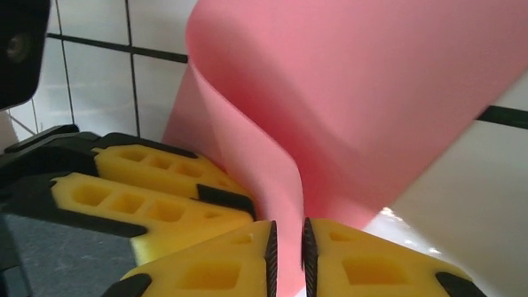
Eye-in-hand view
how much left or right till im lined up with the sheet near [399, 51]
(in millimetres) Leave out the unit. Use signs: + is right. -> 27
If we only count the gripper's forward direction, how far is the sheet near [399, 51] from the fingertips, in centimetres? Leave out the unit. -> 1.8
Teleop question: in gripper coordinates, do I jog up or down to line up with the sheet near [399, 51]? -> up
